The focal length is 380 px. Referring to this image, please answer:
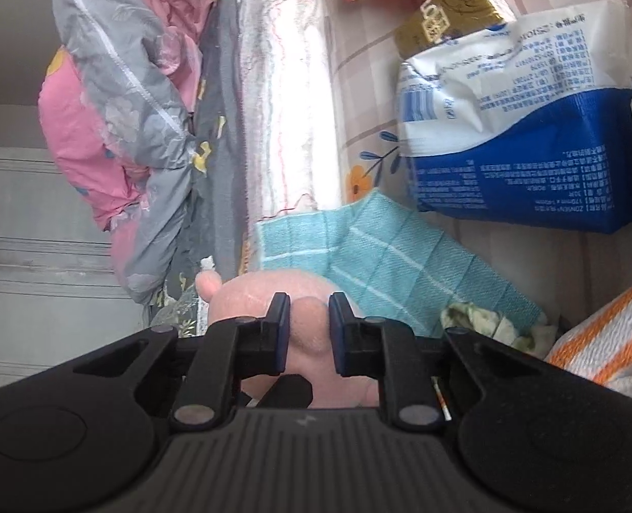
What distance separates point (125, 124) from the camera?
69.3cm

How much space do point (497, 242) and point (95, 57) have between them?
77.2cm

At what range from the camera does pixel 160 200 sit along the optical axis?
82.9 centimetres

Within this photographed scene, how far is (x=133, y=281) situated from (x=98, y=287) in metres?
1.737

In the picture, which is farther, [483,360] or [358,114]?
[358,114]

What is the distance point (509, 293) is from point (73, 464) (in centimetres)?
19.3

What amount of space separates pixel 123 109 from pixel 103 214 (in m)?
0.676

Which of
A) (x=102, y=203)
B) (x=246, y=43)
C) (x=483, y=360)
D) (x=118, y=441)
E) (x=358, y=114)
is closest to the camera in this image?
(x=118, y=441)

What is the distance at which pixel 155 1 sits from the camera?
732 millimetres

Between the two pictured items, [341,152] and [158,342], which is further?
[341,152]

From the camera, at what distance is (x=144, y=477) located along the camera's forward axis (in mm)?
45

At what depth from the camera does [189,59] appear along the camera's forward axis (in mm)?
805

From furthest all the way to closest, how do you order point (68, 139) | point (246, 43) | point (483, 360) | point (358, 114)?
point (68, 139), point (246, 43), point (358, 114), point (483, 360)

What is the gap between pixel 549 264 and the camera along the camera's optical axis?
0.168 meters

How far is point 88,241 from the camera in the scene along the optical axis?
2423 millimetres

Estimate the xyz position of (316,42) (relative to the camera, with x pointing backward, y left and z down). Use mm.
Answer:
(-335, -1, -210)

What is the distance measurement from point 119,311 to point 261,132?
2.618 metres

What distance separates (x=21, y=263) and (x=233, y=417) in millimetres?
2943

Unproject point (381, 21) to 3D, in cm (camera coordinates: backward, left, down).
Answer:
(-26.7, -5.5, -19.0)

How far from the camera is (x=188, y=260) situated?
780 mm

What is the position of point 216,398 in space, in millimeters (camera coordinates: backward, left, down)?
(-64, 17, 26)

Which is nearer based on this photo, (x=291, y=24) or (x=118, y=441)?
(x=118, y=441)

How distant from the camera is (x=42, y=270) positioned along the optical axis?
2222 millimetres
